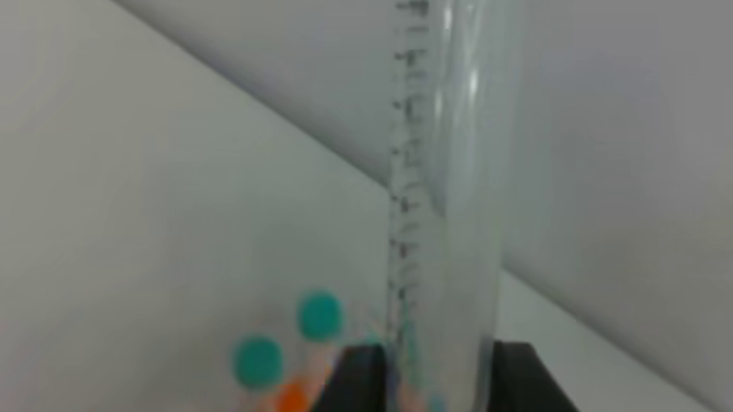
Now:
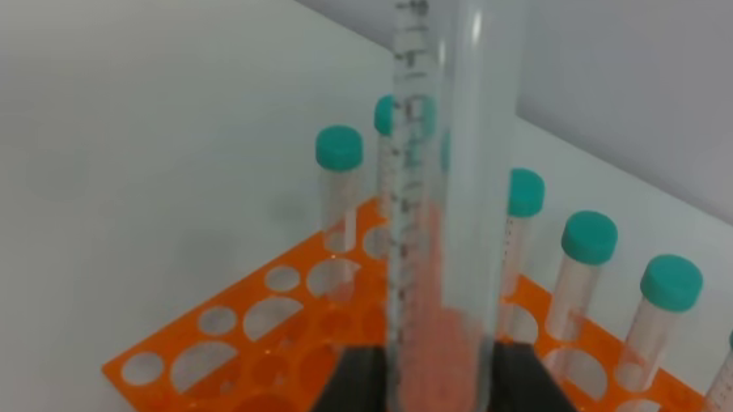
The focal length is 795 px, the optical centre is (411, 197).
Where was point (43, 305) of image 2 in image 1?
out of view
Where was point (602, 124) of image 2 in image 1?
[517, 244]
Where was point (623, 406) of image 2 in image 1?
out of view
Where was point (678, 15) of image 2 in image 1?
[589, 163]
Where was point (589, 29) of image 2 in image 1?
[504, 158]
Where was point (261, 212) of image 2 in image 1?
[159, 348]
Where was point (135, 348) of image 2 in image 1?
out of view
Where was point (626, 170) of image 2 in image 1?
[539, 289]
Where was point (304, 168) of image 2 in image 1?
[209, 291]
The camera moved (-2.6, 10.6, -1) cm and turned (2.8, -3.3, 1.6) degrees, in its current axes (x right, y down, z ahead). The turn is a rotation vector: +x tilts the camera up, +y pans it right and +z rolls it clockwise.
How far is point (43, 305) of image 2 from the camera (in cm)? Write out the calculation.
In image 1: out of view, so can't triangulate
Estimated depth ≈ 41.3 cm
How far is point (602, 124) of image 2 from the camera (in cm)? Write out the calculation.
In image 1: (517, 244)
Lens distortion: small
Without the rotation = (517, 244) rotated by (-2.8, 3.3, -1.6) degrees = (566, 280)
Shift in y = 280 − 124 = 156 px
Pixels from centre = 280 − 197 = 83 px
Depth = (focal length × move down − pixels from centre × move ahead) ÷ shift = (795 × 10.6 − 83 × (-1)) ÷ 156 = (8427 − (-83)) ÷ 156 = 8510 ÷ 156 = 54.6 cm
